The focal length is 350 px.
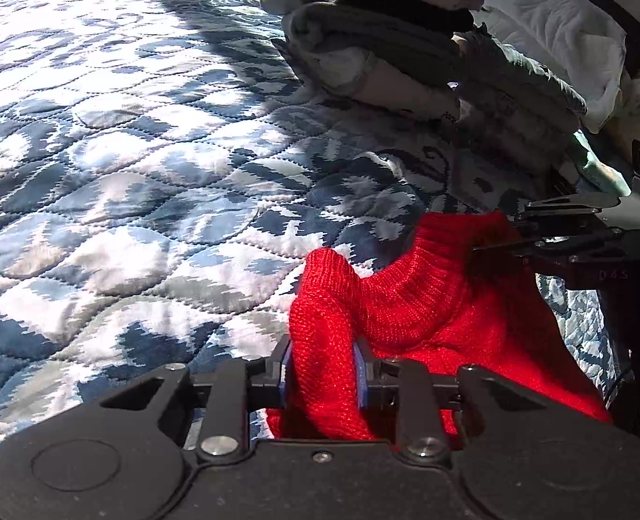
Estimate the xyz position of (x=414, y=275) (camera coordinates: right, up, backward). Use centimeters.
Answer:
(5.6, -0.9, -20.5)

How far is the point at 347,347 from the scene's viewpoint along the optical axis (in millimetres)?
144

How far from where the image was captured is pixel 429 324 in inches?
7.44

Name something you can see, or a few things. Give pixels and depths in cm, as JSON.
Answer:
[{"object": "red ribbed knit garment", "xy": [416, 306], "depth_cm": 19.4}]

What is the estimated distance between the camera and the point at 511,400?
0.08m

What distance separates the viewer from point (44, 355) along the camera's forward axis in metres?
0.13

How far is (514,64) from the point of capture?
37.9cm

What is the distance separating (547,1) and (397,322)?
41.40 inches

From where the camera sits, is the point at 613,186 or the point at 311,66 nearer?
the point at 311,66

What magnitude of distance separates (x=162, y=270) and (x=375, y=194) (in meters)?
0.19

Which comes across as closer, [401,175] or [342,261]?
[342,261]

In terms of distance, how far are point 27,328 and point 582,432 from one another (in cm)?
21.6

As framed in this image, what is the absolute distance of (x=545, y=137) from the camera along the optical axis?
46.1 centimetres

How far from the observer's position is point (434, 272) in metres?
0.21

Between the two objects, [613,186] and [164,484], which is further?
[613,186]

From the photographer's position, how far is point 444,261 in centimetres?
21.2

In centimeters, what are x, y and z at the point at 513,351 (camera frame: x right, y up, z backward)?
(12.5, -5.9, -19.5)

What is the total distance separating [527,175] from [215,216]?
1.694 feet
